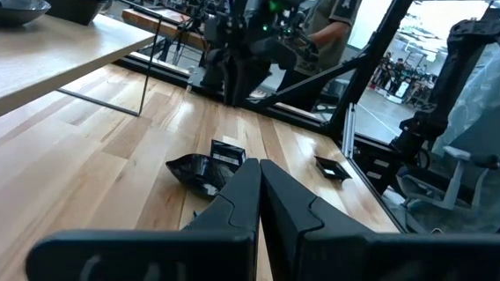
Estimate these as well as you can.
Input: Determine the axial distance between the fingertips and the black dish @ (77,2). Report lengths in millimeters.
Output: about 268 millimeters
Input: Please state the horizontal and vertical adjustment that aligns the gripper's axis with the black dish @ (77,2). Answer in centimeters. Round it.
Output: left: 20 centimeters / up: 8 centimeters
